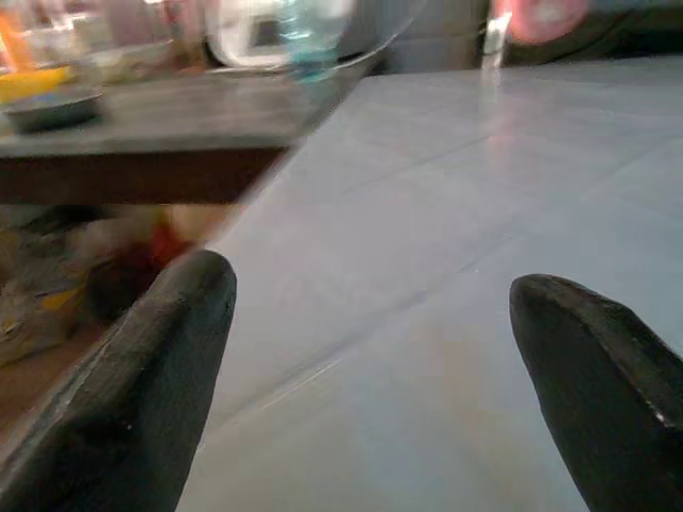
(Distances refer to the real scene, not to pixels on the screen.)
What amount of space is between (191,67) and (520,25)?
0.725 meters

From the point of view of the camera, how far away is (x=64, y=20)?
0.956 m

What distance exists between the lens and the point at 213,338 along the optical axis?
87 mm

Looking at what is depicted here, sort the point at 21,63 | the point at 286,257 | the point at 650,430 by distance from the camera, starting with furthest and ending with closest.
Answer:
the point at 21,63 → the point at 286,257 → the point at 650,430

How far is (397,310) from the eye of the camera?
165 millimetres

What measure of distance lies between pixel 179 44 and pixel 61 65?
0.926 ft

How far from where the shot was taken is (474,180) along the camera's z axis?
273 millimetres

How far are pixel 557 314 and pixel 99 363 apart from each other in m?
0.079

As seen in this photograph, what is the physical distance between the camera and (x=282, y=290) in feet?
0.601

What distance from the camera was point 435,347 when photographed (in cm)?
14.6

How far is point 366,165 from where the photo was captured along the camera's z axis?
0.319 m

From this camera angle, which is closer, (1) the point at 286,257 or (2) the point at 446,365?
(2) the point at 446,365

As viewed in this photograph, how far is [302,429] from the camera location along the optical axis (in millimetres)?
122

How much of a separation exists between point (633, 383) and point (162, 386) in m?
0.069

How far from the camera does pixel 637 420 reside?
6.1cm

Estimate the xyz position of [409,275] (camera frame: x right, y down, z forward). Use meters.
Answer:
(0.028, 0.010, 0.185)

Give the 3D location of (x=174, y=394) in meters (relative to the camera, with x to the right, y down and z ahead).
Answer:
(-0.026, 0.022, 0.067)

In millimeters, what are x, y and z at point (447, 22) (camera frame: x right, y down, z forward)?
(225, -500, 935)

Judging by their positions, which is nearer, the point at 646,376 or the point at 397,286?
the point at 646,376

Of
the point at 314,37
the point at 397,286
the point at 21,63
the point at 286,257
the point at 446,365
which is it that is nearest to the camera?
the point at 446,365

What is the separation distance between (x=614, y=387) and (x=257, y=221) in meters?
0.208

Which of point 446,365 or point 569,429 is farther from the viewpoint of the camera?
point 446,365

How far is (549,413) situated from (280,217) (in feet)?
0.629
